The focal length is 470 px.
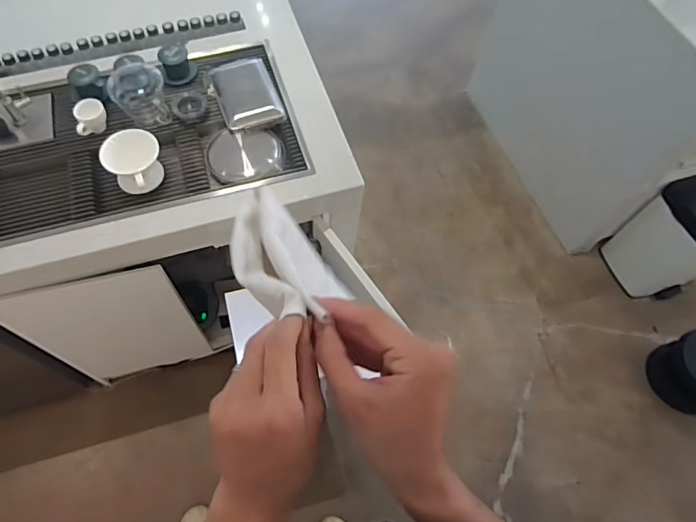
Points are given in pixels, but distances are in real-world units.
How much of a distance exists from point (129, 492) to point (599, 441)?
1.527 metres

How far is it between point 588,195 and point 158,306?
1652mm

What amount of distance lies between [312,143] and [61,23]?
69.7cm

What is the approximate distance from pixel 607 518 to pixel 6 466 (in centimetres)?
187.8

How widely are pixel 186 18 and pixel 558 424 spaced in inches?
63.36

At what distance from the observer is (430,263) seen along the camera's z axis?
1857 millimetres

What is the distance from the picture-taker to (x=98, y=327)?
59.08 inches

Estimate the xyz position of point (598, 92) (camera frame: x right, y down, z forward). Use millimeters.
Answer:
(856, -580, 1692)

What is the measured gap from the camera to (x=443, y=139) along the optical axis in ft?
6.698

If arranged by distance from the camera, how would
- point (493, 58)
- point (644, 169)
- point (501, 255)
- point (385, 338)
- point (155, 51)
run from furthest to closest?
point (493, 58) > point (501, 255) > point (644, 169) > point (155, 51) > point (385, 338)

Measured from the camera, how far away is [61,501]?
1.391 m

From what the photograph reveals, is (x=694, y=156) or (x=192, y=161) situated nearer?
(x=192, y=161)

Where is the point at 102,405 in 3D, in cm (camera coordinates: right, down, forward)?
(-85.2, 50.1, 156.0)

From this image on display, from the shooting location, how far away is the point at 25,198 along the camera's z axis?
95.5cm

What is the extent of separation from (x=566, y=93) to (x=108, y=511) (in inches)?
85.37

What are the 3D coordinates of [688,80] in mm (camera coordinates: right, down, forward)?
(898, -479, 1325)

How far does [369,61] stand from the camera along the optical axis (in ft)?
7.594

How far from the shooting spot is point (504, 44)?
208.6 centimetres

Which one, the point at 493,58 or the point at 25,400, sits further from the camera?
the point at 493,58

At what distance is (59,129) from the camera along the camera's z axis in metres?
1.041

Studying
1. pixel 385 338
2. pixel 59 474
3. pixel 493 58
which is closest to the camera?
pixel 385 338

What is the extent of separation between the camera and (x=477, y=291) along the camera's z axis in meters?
1.789

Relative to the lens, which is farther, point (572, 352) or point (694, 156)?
point (572, 352)
